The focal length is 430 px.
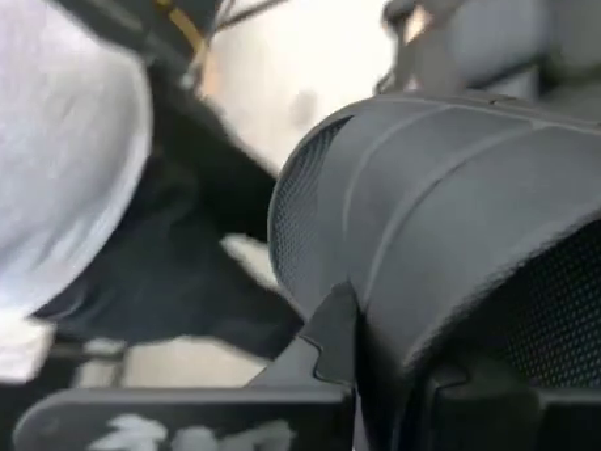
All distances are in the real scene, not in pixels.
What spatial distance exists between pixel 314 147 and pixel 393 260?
3.04 inches

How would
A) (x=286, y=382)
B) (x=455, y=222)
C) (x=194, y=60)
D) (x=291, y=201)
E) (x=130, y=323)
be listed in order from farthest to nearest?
(x=194, y=60) → (x=130, y=323) → (x=291, y=201) → (x=455, y=222) → (x=286, y=382)

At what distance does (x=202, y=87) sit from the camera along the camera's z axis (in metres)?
2.19

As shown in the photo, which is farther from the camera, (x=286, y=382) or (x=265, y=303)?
(x=265, y=303)

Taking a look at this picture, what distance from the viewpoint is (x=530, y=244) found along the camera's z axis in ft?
0.21

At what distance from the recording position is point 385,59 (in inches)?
59.17

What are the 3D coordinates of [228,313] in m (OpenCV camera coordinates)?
(-0.114, 0.141, 0.681)

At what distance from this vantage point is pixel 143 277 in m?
0.59

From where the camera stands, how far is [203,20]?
7.613 feet

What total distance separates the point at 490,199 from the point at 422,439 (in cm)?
4.3

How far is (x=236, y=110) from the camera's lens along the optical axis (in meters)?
1.95

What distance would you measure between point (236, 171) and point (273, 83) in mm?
1243

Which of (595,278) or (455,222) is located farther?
(595,278)

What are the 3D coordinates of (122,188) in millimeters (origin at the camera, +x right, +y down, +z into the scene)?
(-231, -49, 560)

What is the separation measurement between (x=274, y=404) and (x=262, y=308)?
70.2 centimetres

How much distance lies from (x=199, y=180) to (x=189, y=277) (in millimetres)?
155

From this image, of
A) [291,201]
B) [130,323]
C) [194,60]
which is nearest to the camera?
[291,201]

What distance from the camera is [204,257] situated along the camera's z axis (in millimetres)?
650

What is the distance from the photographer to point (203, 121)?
2.273 feet

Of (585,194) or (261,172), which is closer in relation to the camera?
(585,194)

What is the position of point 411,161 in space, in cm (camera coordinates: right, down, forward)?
(2.7, -1.6, 10.2)

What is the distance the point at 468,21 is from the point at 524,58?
0.07 m

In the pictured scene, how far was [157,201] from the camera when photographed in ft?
1.98
